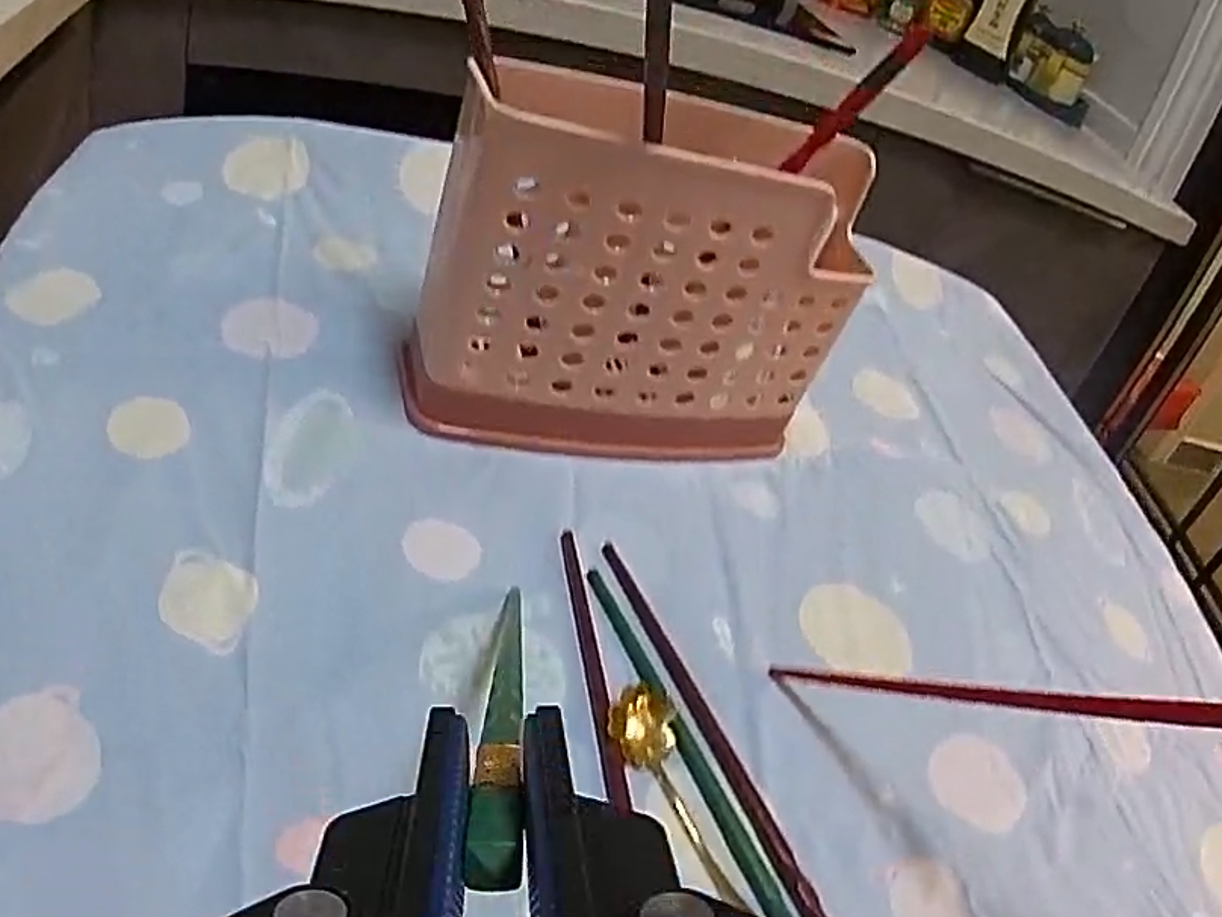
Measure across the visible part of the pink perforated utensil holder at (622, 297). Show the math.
Physical span ≈ 15.7 cm
Edges: (603, 454), (689, 98)
Apparent span = √((689 - 603)² + (454 - 98)²) = 366 px
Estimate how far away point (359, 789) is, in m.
0.27
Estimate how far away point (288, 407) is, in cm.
37.8
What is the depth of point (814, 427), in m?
0.46
